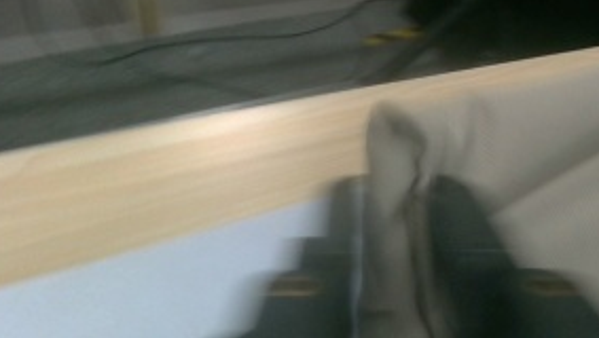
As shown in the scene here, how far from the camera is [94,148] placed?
0.304m

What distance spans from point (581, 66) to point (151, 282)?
18.04 inches

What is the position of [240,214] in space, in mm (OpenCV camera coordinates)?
(-35, 28, 285)

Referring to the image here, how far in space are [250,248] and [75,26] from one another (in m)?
1.379

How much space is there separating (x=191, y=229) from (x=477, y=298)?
22.6 centimetres

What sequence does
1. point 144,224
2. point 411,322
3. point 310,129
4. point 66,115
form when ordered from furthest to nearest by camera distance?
point 66,115 > point 310,129 > point 144,224 > point 411,322

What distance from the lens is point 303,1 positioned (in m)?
1.693

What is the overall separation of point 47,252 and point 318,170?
163 mm

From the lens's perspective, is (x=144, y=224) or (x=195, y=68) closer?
(x=144, y=224)

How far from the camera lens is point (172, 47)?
55.28 inches

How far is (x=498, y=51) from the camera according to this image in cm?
135.2

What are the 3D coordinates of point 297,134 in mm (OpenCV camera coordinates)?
(-1, -25, 336)

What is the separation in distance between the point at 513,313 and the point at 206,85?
51.78 inches

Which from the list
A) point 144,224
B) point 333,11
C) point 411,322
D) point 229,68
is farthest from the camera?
point 333,11

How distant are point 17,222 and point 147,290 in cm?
9.4

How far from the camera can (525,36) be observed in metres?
1.263

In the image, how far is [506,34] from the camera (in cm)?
131.3

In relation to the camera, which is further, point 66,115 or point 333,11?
point 333,11

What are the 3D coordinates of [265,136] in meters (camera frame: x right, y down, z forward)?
(-0.023, -0.023, 0.331)

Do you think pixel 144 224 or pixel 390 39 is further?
pixel 390 39

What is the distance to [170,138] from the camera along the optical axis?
31.7 cm

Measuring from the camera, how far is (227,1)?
161.1cm

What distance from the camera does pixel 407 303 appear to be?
0.305 feet
